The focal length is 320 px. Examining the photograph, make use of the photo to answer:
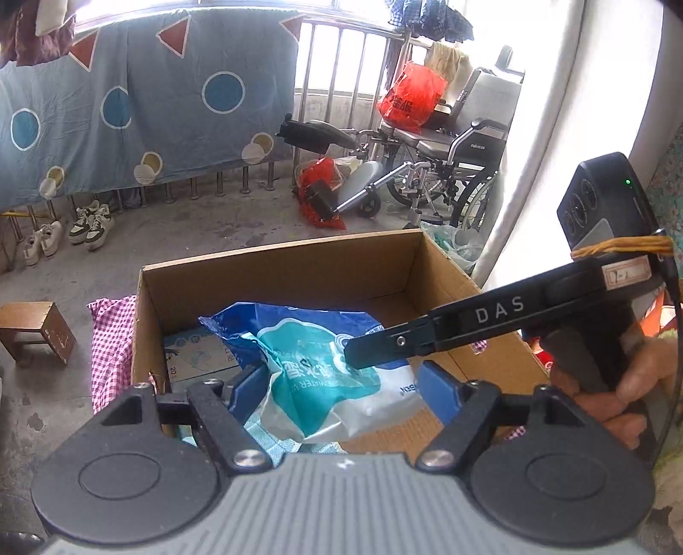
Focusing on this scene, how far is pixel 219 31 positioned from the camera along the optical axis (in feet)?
3.327

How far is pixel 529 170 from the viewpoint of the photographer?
3.006ft

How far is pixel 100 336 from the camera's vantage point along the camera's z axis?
1.107 ft

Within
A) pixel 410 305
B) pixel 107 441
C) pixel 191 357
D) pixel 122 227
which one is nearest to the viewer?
pixel 107 441

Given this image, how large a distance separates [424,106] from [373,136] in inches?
11.94

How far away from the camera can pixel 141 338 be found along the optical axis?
0.258m

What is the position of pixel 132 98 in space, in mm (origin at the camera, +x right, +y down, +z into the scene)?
(-997, -883, 1038)

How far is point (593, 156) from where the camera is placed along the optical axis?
0.688 meters

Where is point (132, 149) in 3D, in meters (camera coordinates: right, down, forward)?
(-1.057, -0.683, 1.210)

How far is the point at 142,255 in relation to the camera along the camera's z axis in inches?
46.93

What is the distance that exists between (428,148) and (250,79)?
0.925 m

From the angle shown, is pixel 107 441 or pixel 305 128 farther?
pixel 305 128

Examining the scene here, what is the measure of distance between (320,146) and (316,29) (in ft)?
2.530

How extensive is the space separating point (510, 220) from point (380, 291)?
858 mm

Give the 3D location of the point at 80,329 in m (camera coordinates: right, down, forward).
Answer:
(-0.968, 0.156, 0.854)

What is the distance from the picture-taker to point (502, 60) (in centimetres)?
122.2

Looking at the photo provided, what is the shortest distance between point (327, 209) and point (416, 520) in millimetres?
1104

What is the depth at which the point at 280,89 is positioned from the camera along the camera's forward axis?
135.7 centimetres

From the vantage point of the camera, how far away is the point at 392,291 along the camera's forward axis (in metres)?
0.477

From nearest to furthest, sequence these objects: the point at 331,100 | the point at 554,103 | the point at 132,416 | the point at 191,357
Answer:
the point at 132,416 < the point at 191,357 < the point at 554,103 < the point at 331,100

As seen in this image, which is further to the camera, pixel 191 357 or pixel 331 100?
pixel 331 100

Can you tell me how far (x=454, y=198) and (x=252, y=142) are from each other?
3.437 ft

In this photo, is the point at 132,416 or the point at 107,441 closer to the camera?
the point at 107,441
